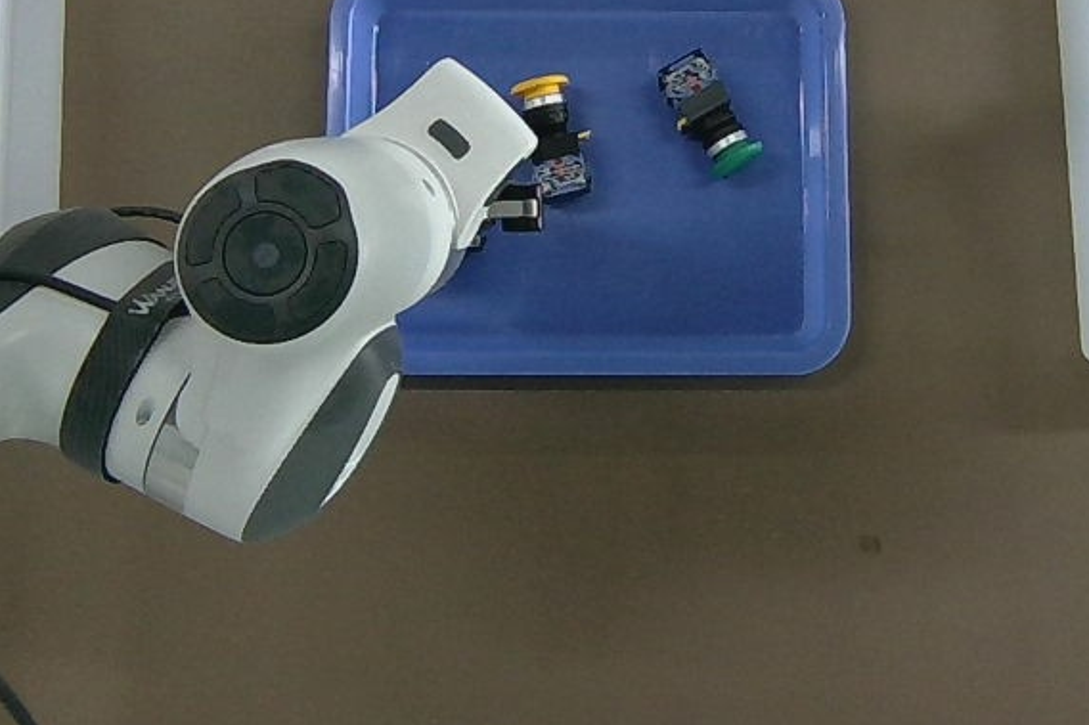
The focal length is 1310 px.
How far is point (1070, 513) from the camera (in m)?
0.853
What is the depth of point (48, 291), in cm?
53.9
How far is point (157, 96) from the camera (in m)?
0.885
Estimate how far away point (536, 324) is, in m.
0.860
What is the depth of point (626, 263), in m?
0.868
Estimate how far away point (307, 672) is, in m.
0.832
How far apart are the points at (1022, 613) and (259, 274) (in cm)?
58.0
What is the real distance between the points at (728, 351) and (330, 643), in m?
0.314
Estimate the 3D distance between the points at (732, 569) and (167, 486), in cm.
41.7
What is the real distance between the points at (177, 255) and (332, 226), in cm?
6.0
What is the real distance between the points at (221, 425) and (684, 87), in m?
0.420
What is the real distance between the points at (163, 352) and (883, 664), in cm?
52.7
